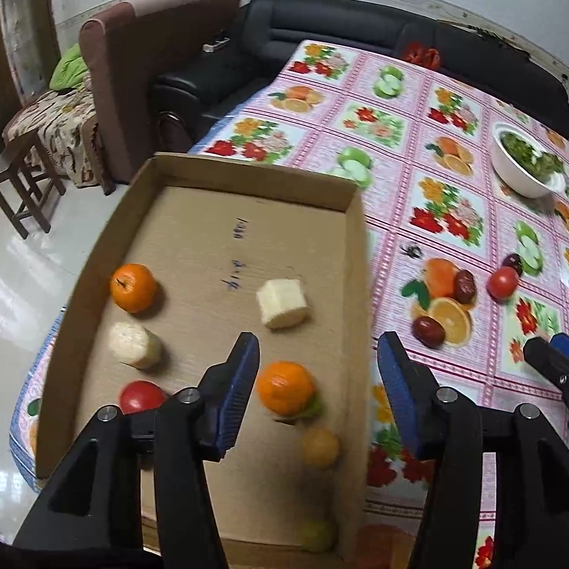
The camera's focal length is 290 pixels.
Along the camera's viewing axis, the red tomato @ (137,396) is 136 mm out.
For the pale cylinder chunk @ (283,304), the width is 31 mm.
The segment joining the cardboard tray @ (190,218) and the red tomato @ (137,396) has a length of 163 mm.
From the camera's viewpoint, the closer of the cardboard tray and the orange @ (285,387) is the orange.
